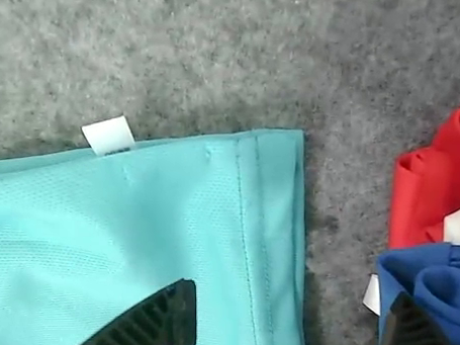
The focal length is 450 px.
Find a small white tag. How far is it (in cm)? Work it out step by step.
Pixel: (107, 132)
Edge pixels: (88, 142), (131, 131)
Size in the image = √((131 − 88)² + (142 − 131)²) = 44 px
True size ≈ 1.6 cm
Distance = focal length × true size / size in the image = 450 × 1.6 / 44 = 16.4 cm
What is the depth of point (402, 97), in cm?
16.1
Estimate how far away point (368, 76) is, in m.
0.158
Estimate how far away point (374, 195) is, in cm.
17.7
